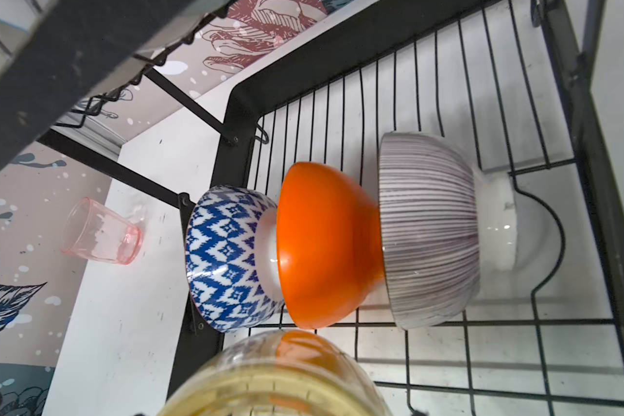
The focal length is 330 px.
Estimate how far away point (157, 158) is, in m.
0.596
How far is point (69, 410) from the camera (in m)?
0.493
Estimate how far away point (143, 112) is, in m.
0.677
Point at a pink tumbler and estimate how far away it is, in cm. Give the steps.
Pixel: (101, 236)
Edges: (93, 259), (111, 211)
Apparent size = √((111 - 93)² + (259 - 211)²) = 51 px
Physical size ≈ 7.2 cm
Depth = focal length × physical size / apparent size = 330 × 7.2 / 51 = 46.6 cm
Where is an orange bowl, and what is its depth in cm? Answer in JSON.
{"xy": [331, 262], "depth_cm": 18.8}
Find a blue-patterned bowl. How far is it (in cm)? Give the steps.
Pixel: (234, 303)
Edges: (227, 186), (237, 328)
Apparent size = √((237 - 227)² + (328 - 186)²) = 142 px
Physical size ≈ 10.2 cm
Depth = focal length × physical size / apparent size = 330 × 10.2 / 142 = 23.7 cm
